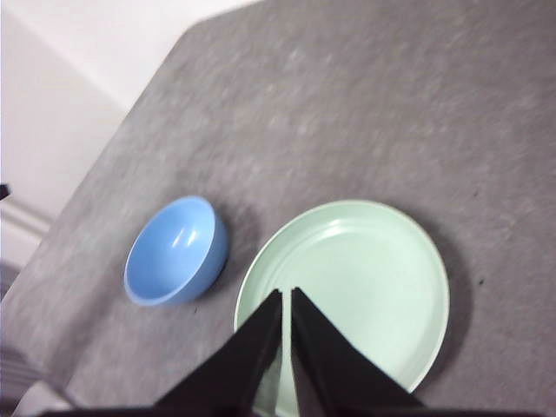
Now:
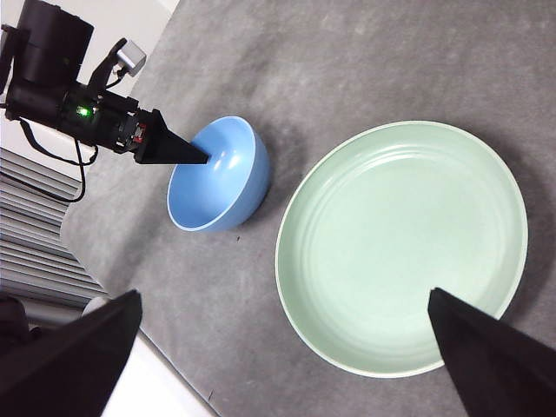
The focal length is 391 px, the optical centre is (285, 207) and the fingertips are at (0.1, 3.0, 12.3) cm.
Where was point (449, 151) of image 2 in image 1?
[381, 225]
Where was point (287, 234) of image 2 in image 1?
[246, 303]
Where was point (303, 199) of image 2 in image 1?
[260, 269]
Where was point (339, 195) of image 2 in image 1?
[291, 265]
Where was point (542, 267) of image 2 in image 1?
[463, 318]
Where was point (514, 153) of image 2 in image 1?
[432, 225]
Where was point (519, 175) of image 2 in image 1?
[438, 243]
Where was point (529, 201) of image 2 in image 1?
[447, 264]
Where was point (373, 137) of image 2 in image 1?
[318, 215]
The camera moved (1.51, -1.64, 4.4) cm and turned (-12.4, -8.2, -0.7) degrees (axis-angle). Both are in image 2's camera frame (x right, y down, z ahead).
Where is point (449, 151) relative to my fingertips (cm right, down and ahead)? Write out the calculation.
In image 1: (381, 225)
Lens distortion: small
Without the rotation = (381, 225) rotated by (12.4, 8.2, 0.7) degrees = (445, 140)
Parallax in y = 140 - 151 = -11 px
Pixels from centre = 140 - 207 = -67 px
Depth = (focal length × move down - pixels from centre × move ahead) / parallax = (391 × (-1.64) - (-67) × 4.4) / (-11) = (-641.24 - (-294.8)) / (-11) = -346.44 / (-11) = 31.5 cm
Right of the camera = (x - centre x) × depth / focal length = (449 - 285) × 31.5 / 391 = 13.2 cm
Down from the camera = (y - centre y) × depth / focal length = (151 - 207) × 31.5 / 391 = -4.5 cm
Offset = (right, down, depth) - fingertips = (13.2, -4.5, 31.5) - (0.1, 3.0, 12.3) = (13.1, -7.5, 19.2) cm
Is that point where the fingertips would close? no
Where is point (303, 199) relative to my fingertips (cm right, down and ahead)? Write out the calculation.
In image 1: (260, 269)
Lens distortion: small
Without the rotation = (260, 269) rotated by (12.4, 8.2, 0.7) degrees = (316, 184)
Parallax in y = 184 - 199 = -15 px
Pixels from centre = 184 - 207 = -23 px
Depth = (focal length × move down - pixels from centre × move ahead) / parallax = (391 × (-1.64) - (-23) × 4.4) / (-15) = (-641.24 - (-101.2)) / (-15) = -540.04 / (-15) = 36.0 cm
Right of the camera = (x - centre x) × depth / focal length = (303 - 285) × 36.0 / 391 = 1.7 cm
Down from the camera = (y - centre y) × depth / focal length = (199 - 207) × 36.0 / 391 = -0.7 cm
Offset = (right, down, depth) - fingertips = (1.7, -0.7, 36.0) - (0.1, 3.0, 12.3) = (1.6, -3.7, 23.7) cm
Is that point where the fingertips would close? no
